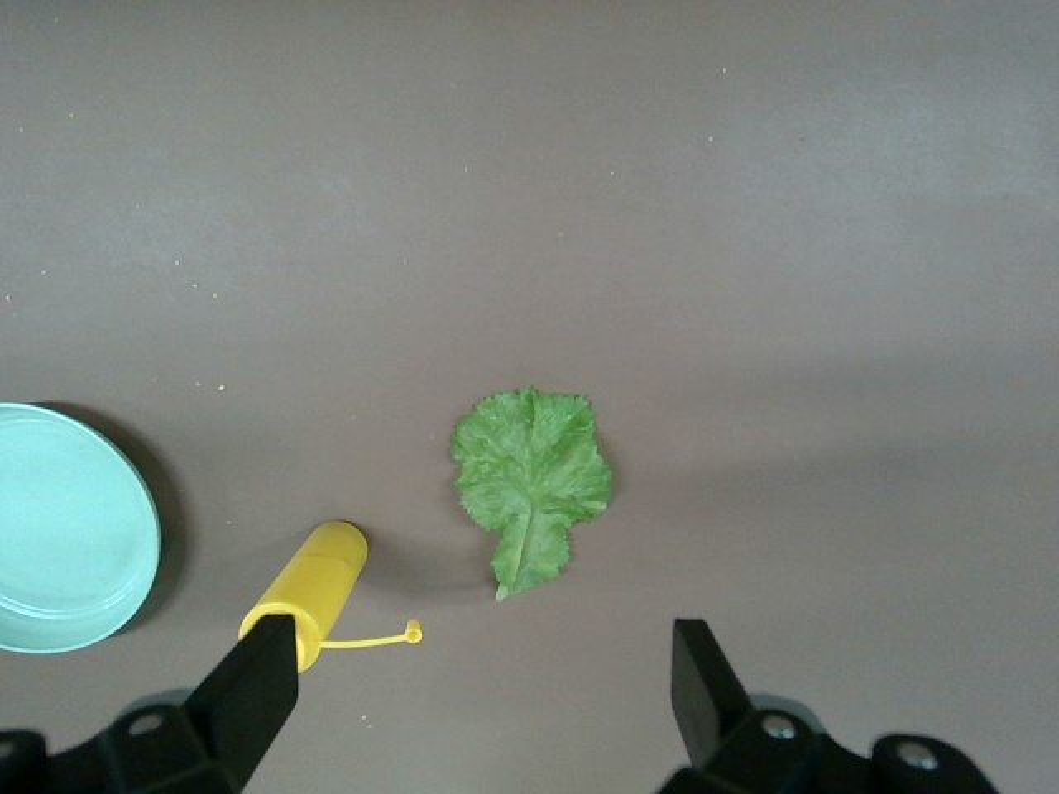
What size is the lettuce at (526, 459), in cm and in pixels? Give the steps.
True size: about 14.6 cm
Endpoints: (501, 392), (567, 564)
Size in pixels = sqrt((567 - 501)^2 + (564 - 392)^2) = 184 px
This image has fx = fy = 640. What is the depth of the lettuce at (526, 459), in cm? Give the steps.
Depth = focal length * true size / size in pixels = 640 * 14.6 / 184 = 50.8 cm
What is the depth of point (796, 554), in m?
0.512
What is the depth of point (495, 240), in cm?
46.2
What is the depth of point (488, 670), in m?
0.529
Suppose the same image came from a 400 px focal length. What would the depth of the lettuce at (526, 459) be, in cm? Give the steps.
Depth = focal length * true size / size in pixels = 400 * 14.6 / 184 = 31.7 cm
